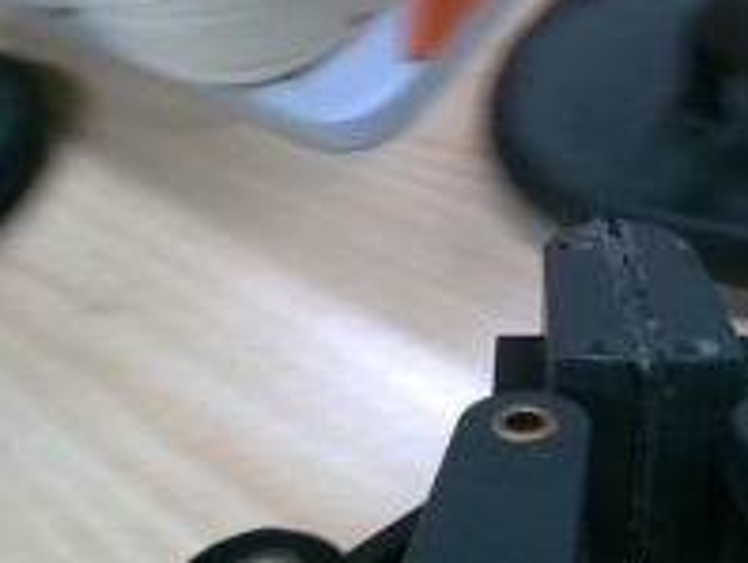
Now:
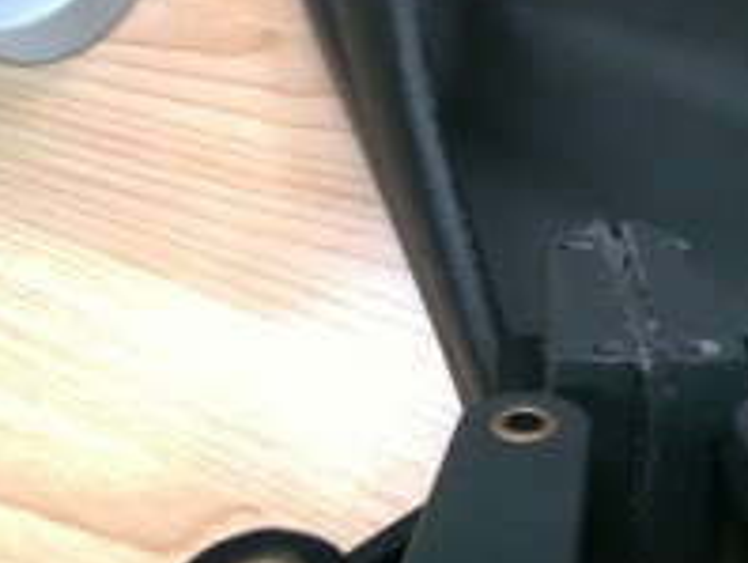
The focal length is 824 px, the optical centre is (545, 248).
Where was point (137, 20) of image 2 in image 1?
[428, 124]
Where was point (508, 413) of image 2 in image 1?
on the gripper
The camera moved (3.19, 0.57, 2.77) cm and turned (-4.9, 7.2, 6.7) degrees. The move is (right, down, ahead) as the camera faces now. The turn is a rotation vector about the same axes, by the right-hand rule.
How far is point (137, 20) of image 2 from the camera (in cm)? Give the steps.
Same point in image 1: (428, 124)
Lens distortion: small
With the camera's turn undone = (428, 124) rotated by (4.9, -7.2, -6.7) degrees = (298, 68)
Disparity in x = 298 - 137 = 161 px
Pixels from centre = 298 - 545 = -247 px
Depth = (focal length * move right - pixels from centre * move ahead) / disparity = (824 * 3.19 - (-247) * 2.77) / 161 = (2628.56 - (-684.19)) / 161 = 3312.75 / 161 = 20.6 cm
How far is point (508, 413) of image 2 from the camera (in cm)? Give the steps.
Same point in image 1: it moves with the camera, so can't triangulate
Estimated depth: about 7.3 cm
